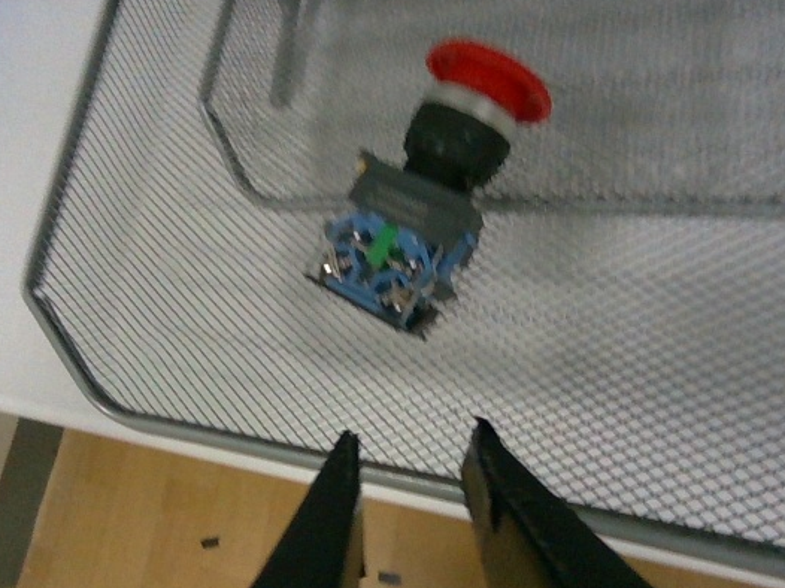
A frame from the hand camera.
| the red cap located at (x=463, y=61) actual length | 0.037 m |
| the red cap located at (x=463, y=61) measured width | 0.011 m |
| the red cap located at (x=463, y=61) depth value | 0.161 m |
